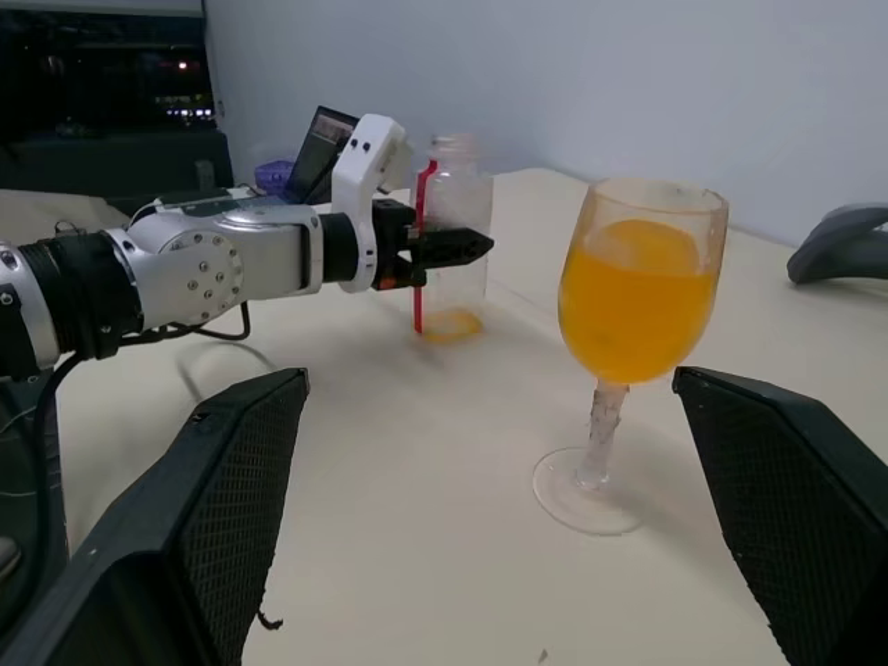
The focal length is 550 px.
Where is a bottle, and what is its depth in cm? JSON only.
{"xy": [451, 194], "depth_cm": 38.0}
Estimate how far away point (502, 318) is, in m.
0.465
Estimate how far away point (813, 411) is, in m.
0.074
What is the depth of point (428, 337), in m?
0.436
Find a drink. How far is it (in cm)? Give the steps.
Location: (636, 285)
Edges: (616, 382), (653, 222)
Size in the image = sqrt((653 - 616)^2 + (382 - 222)^2) = 164 px
True size ≈ 7.0 cm
Depth = focal length * true size / size in the image = 550 * 7.0 / 164 = 23.5 cm
